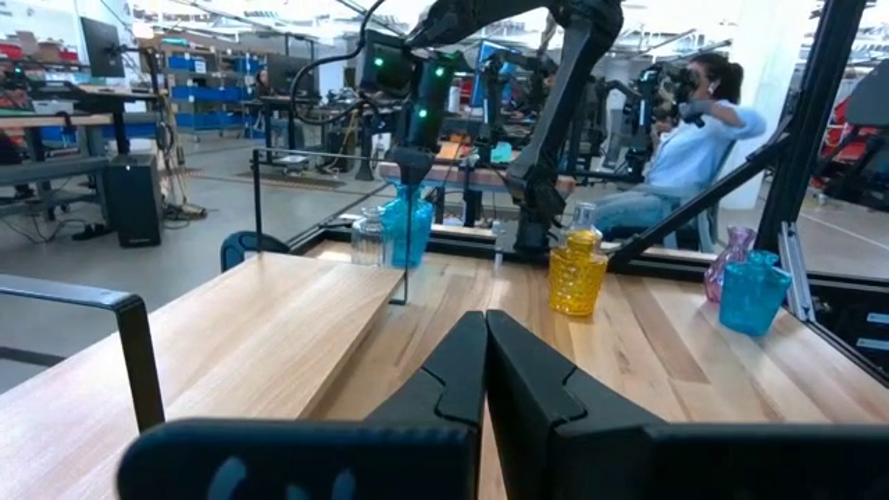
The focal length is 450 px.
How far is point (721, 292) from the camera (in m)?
0.587
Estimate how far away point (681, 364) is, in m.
0.482
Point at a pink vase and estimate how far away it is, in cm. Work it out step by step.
Pixel: (742, 235)
Edge pixels: (710, 298), (745, 228)
Apparent size = sqrt((745 - 710)**2 + (298 - 228)**2) = 78 px
True size ~ 10.9 cm
Distance from the camera = focal length * true size / apparent size = 450 * 10.9 / 78 = 62.9 cm
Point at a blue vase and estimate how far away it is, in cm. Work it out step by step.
Pixel: (393, 228)
Edge pixels: (384, 227), (431, 227)
Apparent size = 431 - 384 = 47 px
True size ~ 7.2 cm
Distance from the camera = focal length * true size / apparent size = 450 * 7.2 / 47 = 68.9 cm
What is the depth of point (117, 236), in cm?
326.5
